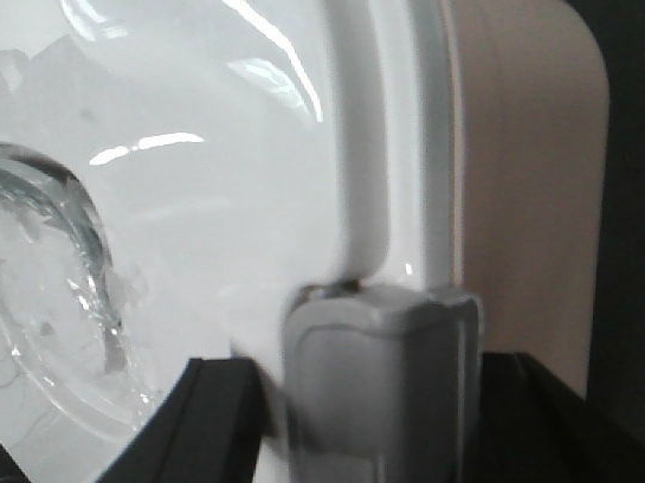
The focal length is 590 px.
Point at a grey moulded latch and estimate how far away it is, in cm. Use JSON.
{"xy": [382, 359], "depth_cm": 8.2}
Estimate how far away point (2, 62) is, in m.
0.136
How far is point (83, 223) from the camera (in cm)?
14.0
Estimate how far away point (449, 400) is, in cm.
8.7
